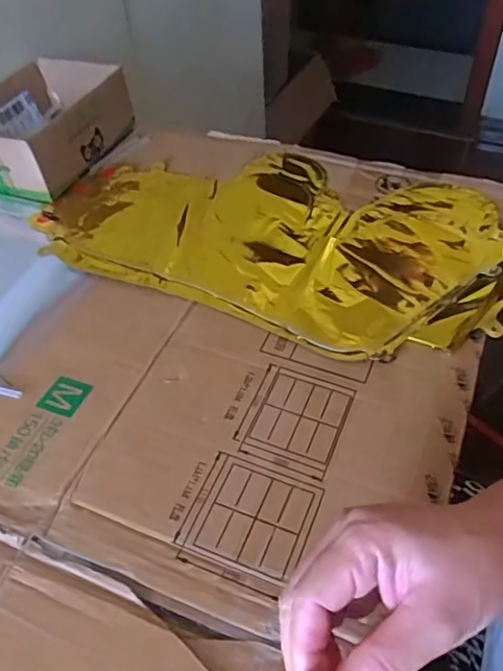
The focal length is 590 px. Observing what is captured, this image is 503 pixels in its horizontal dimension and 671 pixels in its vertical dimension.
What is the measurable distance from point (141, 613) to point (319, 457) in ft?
0.517

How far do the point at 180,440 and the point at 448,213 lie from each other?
0.368 m

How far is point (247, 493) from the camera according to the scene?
1.309 feet

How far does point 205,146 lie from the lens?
0.736m

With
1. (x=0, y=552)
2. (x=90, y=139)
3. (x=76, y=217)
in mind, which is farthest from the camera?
(x=90, y=139)

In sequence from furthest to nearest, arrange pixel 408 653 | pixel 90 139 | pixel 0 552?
pixel 90 139, pixel 0 552, pixel 408 653

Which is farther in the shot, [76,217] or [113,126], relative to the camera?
[113,126]

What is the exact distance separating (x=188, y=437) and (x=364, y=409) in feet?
0.445

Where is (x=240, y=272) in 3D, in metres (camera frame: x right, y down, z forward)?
(-0.010, -0.056, 0.546)

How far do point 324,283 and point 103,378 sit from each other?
8.15 inches

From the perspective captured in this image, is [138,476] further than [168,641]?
Yes

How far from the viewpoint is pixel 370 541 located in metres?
0.244

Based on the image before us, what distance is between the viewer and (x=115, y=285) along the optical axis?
21.43 inches

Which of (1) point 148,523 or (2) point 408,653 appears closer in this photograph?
(2) point 408,653

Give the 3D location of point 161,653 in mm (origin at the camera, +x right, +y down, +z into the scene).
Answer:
(-52, 186, 332)

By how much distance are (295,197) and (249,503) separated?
0.369 meters

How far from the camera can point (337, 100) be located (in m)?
2.417

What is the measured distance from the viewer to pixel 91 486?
406 mm

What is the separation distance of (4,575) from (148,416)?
143 mm

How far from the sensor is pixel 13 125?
28.73 inches

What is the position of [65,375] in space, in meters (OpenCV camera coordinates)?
(-0.150, 0.034, 0.476)

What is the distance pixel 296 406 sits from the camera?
44.9cm

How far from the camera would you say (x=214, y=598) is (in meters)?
0.354
